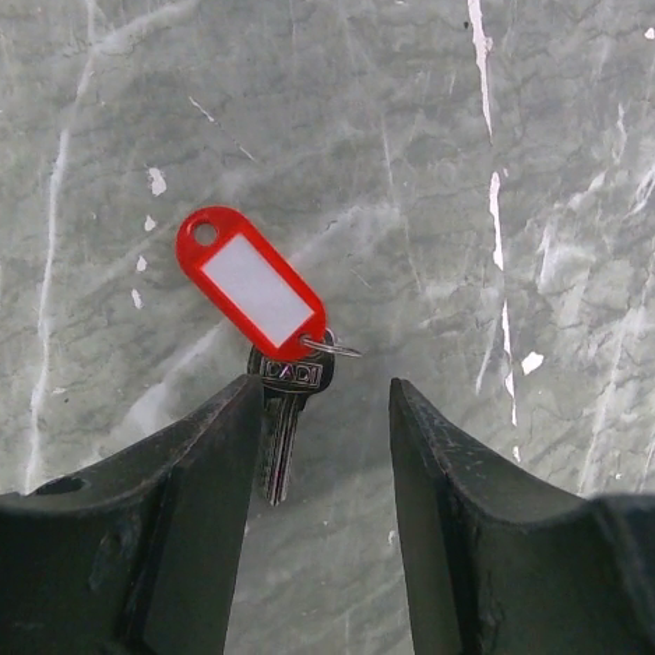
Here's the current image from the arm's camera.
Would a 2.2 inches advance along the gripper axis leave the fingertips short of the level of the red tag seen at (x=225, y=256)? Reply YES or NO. NO
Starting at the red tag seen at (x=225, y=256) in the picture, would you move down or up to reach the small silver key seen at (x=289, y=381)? down
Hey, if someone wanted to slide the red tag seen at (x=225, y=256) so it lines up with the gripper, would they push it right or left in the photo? right
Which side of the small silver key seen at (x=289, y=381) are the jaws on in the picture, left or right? right
